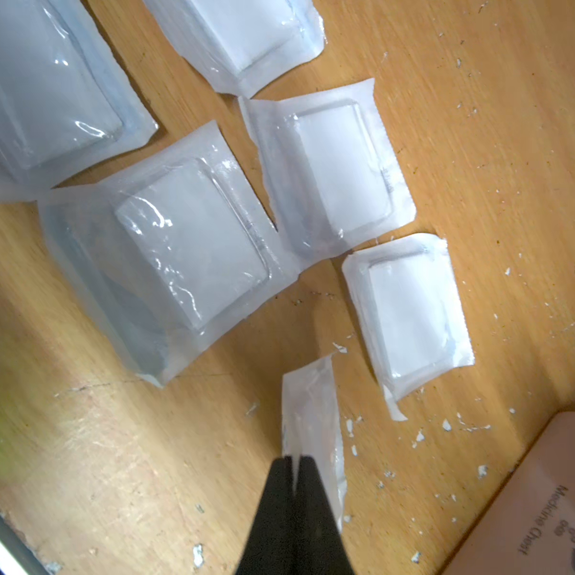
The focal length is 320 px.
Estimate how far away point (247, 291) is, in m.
0.190
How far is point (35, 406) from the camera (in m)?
0.157
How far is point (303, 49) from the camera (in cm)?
21.2
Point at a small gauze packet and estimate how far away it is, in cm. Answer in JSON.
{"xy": [401, 282], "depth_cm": 22.8}
